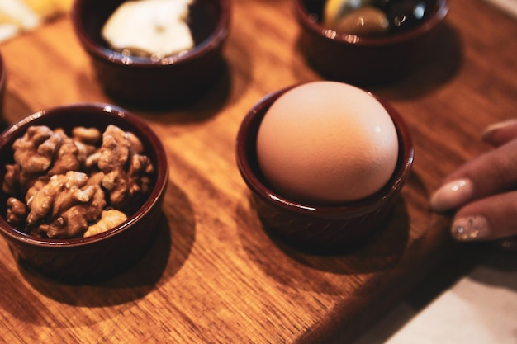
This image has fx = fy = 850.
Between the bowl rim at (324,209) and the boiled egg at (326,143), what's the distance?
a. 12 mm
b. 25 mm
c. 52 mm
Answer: b
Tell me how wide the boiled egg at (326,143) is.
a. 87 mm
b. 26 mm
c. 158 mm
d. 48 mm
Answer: d
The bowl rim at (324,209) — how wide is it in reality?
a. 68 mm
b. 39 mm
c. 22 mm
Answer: a
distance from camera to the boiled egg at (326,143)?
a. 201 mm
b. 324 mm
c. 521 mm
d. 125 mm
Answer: b
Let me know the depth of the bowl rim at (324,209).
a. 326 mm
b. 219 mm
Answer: a
